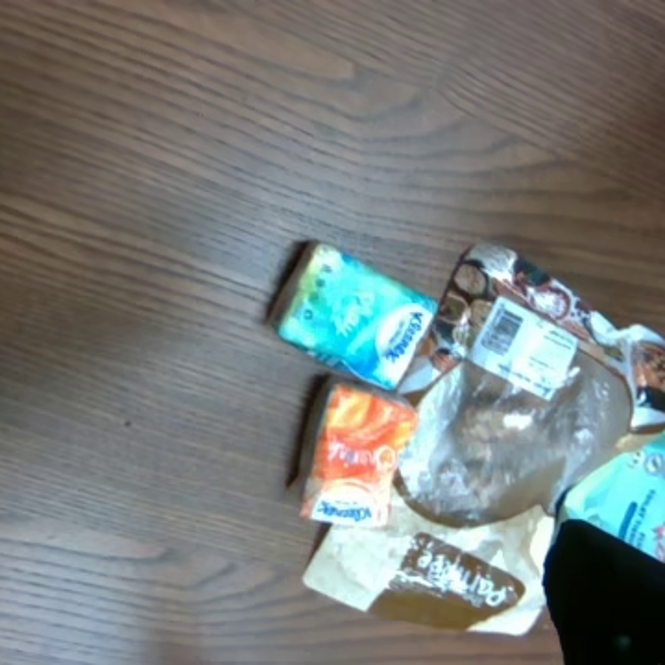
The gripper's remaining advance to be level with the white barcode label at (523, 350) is 8.6in.
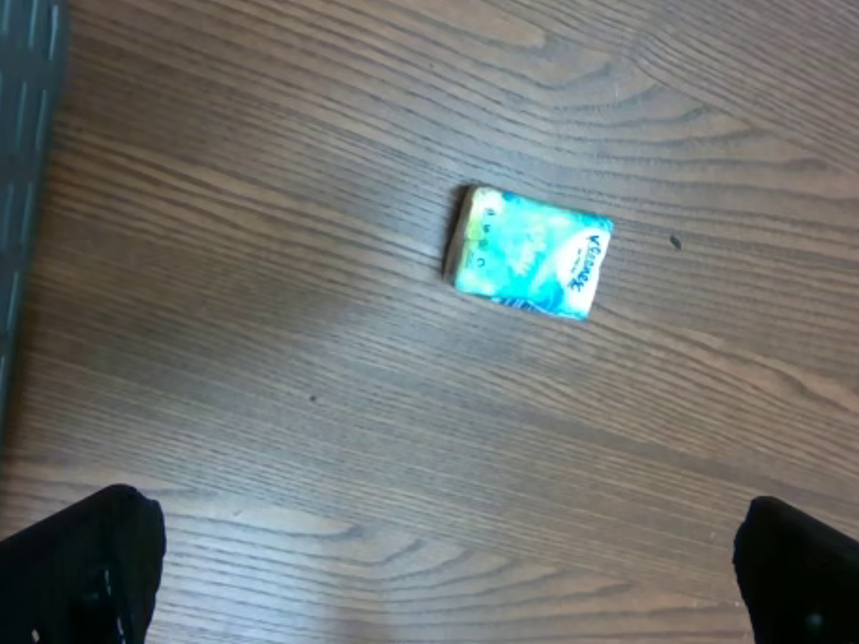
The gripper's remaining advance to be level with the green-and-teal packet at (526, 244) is 8.3in.
